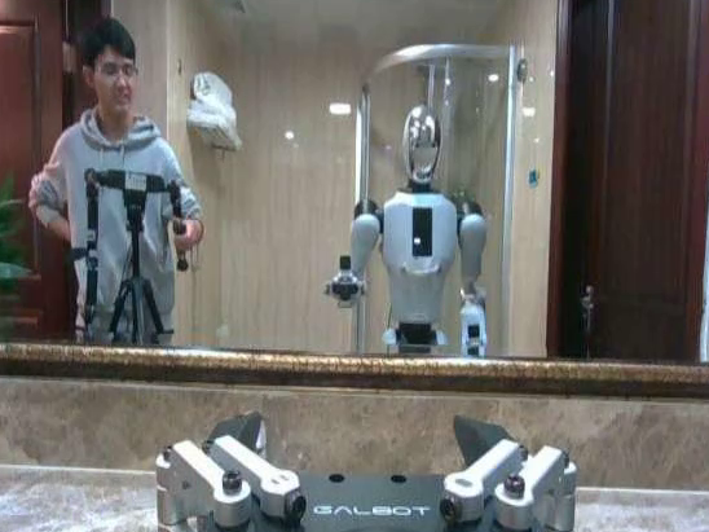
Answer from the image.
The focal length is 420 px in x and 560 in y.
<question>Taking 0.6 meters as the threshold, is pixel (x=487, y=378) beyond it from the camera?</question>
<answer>No</answer>
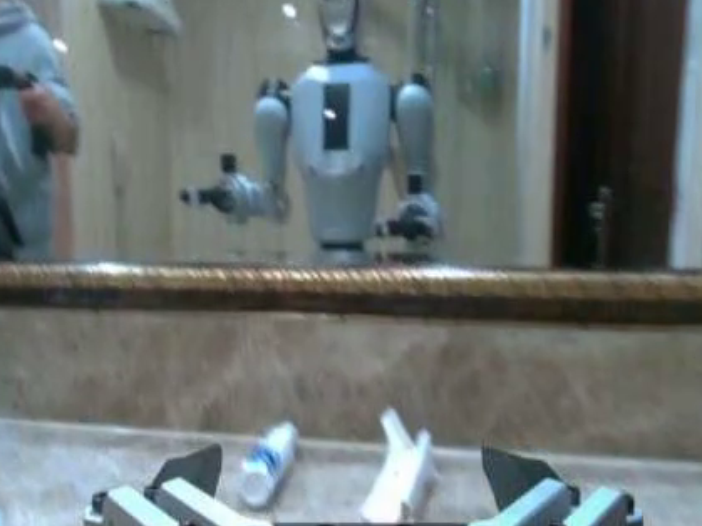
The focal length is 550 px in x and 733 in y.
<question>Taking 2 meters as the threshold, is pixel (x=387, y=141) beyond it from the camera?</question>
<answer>No</answer>
